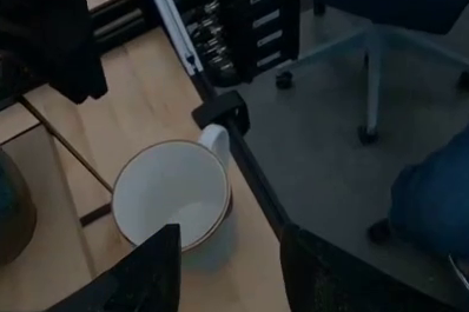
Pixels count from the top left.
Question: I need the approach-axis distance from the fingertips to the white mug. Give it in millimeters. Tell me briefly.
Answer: Estimated 188 millimeters.

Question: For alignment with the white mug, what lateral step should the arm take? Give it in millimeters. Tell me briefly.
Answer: 34 millimeters left to line up with the white mug.

